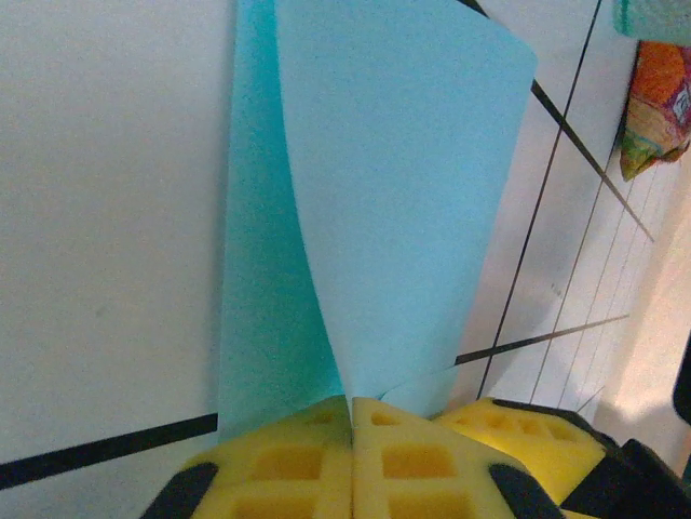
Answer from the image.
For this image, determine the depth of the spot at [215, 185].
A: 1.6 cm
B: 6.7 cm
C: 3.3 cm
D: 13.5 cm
B
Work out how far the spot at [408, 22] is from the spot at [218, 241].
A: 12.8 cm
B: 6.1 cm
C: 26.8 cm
B
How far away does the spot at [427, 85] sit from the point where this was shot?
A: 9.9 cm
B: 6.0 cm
A
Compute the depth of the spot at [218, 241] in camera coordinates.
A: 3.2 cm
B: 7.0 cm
B
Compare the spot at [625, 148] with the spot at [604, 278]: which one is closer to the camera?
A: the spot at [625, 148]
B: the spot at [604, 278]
A
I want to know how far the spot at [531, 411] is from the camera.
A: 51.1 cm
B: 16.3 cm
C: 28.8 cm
B
